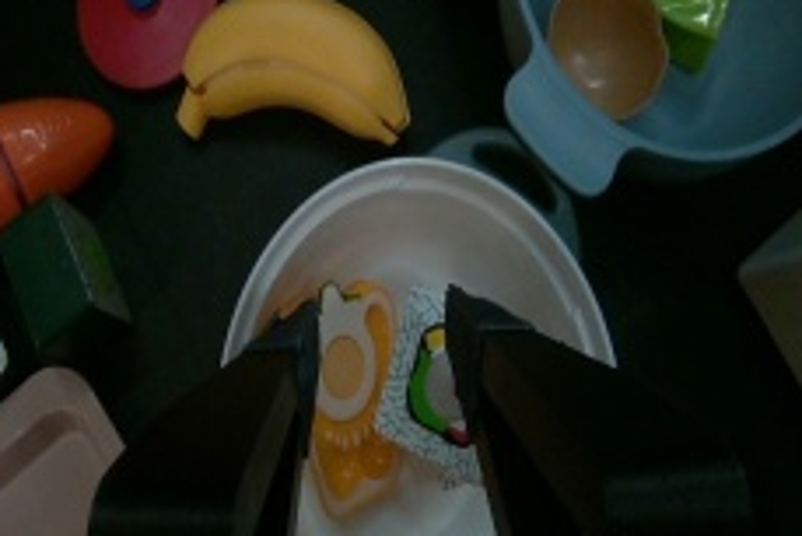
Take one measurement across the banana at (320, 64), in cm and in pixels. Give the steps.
True size ~ 9.3 cm
Edges: (185, 59), (395, 67)
Size in pixels = sqrt((395 - 185)**2 + (67 - 59)**2) = 210 px
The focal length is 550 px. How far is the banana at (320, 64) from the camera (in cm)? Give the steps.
Depth = focal length * true size / size in pixels = 550 * 9.3 / 210 = 24.4 cm
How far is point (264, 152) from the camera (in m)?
0.26
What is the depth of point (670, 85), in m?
0.24
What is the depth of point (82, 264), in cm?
21.0
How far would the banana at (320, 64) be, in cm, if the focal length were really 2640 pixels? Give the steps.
Depth = focal length * true size / size in pixels = 2640 * 9.3 / 210 = 116.9 cm
